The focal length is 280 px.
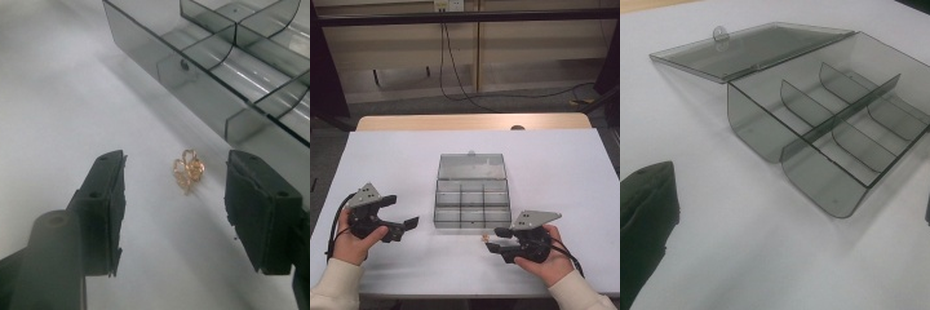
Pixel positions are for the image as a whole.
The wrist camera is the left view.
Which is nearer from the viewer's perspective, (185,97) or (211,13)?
(185,97)

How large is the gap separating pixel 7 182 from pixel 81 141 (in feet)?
0.157

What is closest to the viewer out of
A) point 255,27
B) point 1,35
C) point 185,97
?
point 185,97

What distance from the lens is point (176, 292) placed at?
0.112m

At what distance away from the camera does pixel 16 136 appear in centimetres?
17.9

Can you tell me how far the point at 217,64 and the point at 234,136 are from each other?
80mm

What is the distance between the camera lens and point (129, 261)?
0.399 feet

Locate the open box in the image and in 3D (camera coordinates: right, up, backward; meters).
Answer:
(291, 97), at (0.071, 0.030, -0.147)

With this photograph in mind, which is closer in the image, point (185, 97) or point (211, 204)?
point (211, 204)

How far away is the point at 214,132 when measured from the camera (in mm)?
147

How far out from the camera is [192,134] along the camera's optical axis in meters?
0.159

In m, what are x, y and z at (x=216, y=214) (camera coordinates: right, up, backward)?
(0.028, -0.028, -0.129)

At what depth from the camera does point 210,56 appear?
0.603ft

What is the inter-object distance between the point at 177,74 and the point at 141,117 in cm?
3.9

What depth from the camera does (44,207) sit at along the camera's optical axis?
14.4 centimetres

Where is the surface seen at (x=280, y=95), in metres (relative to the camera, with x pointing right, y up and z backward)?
(0.062, 0.030, -0.139)

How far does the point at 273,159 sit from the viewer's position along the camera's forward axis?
11.3 centimetres

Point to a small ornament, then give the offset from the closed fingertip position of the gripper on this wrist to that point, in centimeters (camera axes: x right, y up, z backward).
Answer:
(189, 169), offset (1.0, -0.1, -2.8)

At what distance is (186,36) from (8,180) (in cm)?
16.3
